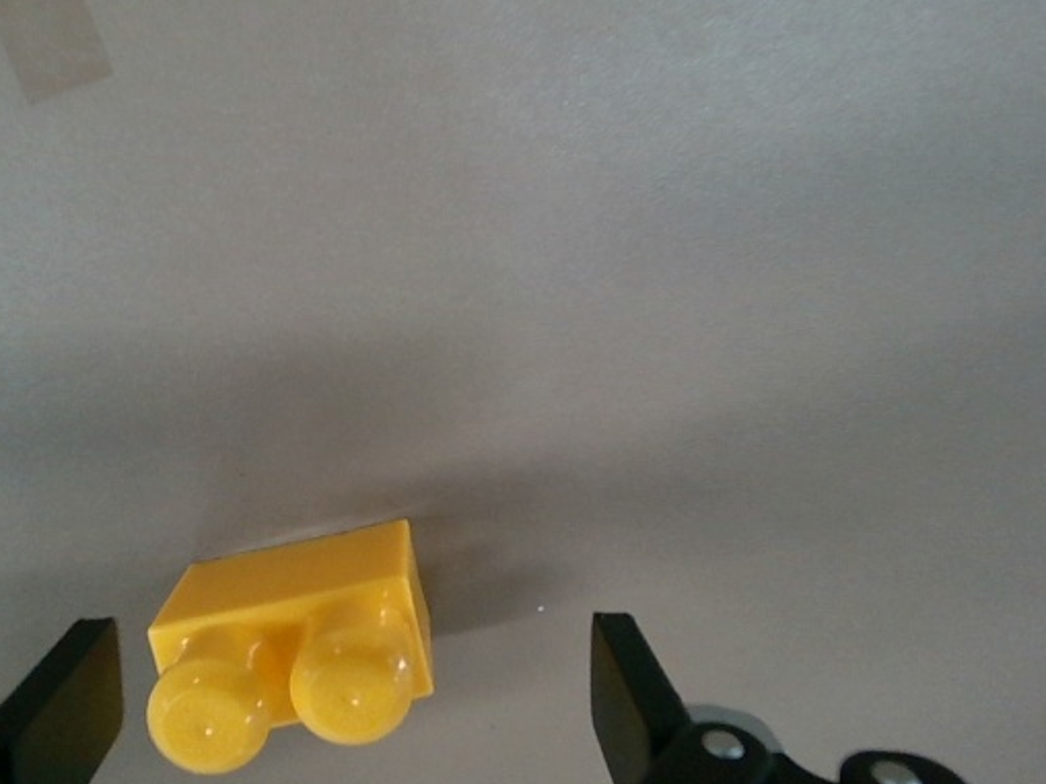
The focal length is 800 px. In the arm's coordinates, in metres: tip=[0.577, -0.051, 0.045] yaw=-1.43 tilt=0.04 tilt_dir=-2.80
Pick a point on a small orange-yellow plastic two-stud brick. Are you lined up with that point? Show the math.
Small orange-yellow plastic two-stud brick: pixel (309, 630)
Spot straight below the gripper: (365, 583)
Offset right in the picture ≈ -0.012 m
Offset up in the picture ≈ -0.007 m
Picture right, in the arm's axes = (cos(yaw), sin(yaw)) = (cos(-1.43), sin(-1.43)) = (0.140, -0.990)
Picture up, in the arm's axes = (-sin(yaw), cos(yaw)) = (0.990, 0.140)
Move = offset right * picture right + offset up * picture up = -0.012 * (0.140, -0.990) + (-0.007) * (0.990, 0.140) = (-0.009, 0.011) m
New position = tip + move = (0.577, -0.051) + (-0.009, 0.011) = (0.568, -0.040) m
Length of the move = sqrt((-0.009)^2 + 0.011^2) = 0.014 m
Lined up (within 0.02 m)? 0.014 < 0.02, so yes
